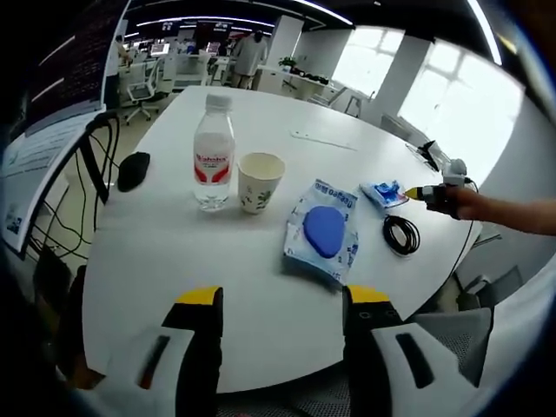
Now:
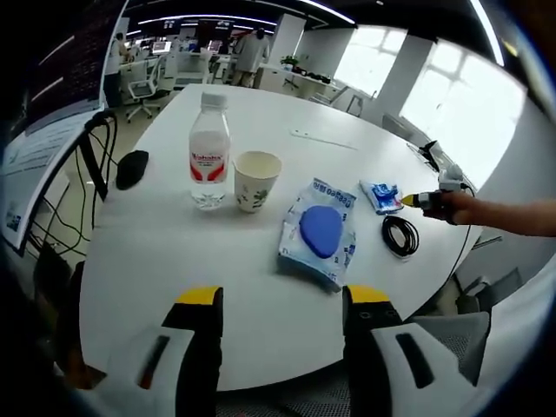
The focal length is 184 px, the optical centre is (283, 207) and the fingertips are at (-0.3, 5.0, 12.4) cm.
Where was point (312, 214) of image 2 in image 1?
[315, 214]
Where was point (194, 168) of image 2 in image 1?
[198, 169]
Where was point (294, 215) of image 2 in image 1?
[298, 216]
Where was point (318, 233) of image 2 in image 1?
[321, 233]
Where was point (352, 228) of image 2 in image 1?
[354, 228]
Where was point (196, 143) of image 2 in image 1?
[201, 145]
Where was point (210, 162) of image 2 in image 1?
[215, 163]
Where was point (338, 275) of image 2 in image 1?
[342, 274]
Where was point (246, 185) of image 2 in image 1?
[250, 186]
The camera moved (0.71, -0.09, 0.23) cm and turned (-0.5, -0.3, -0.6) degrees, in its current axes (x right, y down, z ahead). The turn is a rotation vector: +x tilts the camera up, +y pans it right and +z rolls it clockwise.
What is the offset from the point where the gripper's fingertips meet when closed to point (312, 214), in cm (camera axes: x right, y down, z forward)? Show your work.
Same point in image 1: (315, 214)
Lens distortion: small
Without the rotation = (315, 214) rotated by (0.5, 0.3, 0.6) degrees = (316, 213)
Shift in x = 316 - 312 = 4 px, too small to triangulate
Depth: about 31.9 cm
Right of the camera = (x - centre x) * depth / focal length = (312 - 283) * 31.9 / 184 = 5.0 cm
Down from the camera = (y - centre y) * depth / focal length = (214 - 207) * 31.9 / 184 = 1.2 cm
From the fingertips = (right, down, depth) - fingertips = (5.0, 1.2, 31.9) - (-0.3, 5.0, 12.4) = (5.3, -3.8, 19.5) cm
Between the fingers? no
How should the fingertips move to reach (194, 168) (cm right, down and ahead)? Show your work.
Same point in image 1: (198, 169)
Lens distortion: small
Without the rotation = (198, 169) rotated by (0.5, 0.3, 0.6) degrees = (199, 167)
Shift in x = 199 - 194 = 5 px, too small to triangulate
Depth: about 20.9 cm
Right of the camera: about -11.3 cm
Down from the camera: about -5.0 cm
From the fingertips = (right, down, depth) - fingertips = (-11.3, -5.0, 20.9) - (-0.3, 5.0, 12.4) = (-11.0, -10.0, 8.5) cm
Between the fingers? no
